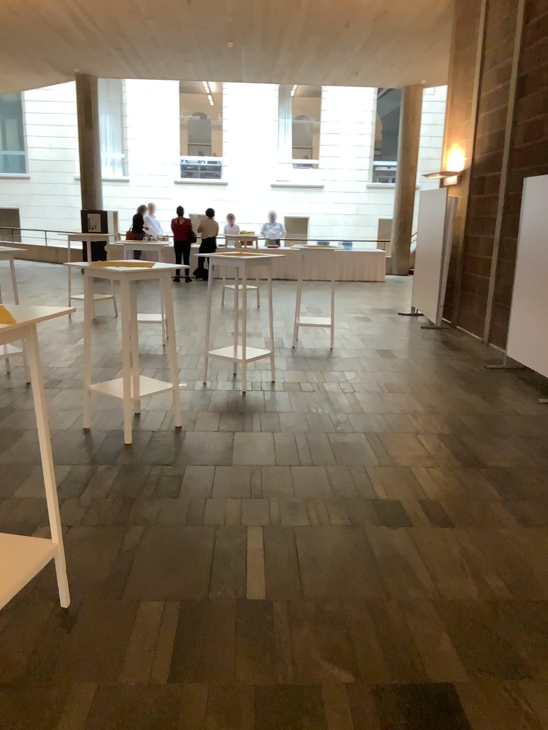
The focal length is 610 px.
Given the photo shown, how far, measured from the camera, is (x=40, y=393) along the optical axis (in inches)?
83.6

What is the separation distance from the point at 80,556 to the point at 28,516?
0.51 metres

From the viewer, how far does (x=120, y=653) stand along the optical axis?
215cm

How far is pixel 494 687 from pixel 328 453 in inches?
81.3

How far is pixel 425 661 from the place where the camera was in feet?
7.05

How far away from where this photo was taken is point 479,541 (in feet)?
9.70

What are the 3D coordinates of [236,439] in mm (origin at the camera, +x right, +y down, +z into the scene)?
(-265, 529, 4211)

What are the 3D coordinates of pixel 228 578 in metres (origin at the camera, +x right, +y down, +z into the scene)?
(-0.20, 0.93, 2.61)

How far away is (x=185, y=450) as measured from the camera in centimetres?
399

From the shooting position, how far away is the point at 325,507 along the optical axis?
3270 millimetres

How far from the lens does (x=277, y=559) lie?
2.76 m

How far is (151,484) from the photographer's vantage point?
350 centimetres

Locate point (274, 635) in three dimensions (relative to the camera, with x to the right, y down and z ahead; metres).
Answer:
(0.00, 1.02, 2.26)

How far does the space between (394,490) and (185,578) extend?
140 centimetres

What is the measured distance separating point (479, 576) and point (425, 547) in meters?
0.29

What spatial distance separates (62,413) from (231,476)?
5.73 feet

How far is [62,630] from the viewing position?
2264 mm
